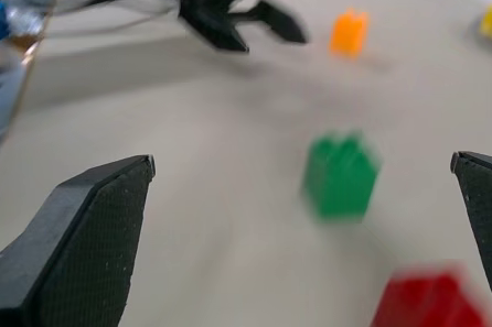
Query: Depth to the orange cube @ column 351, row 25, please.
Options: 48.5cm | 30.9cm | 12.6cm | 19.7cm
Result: 48.5cm
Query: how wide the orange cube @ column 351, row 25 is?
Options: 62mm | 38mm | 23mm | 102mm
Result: 38mm
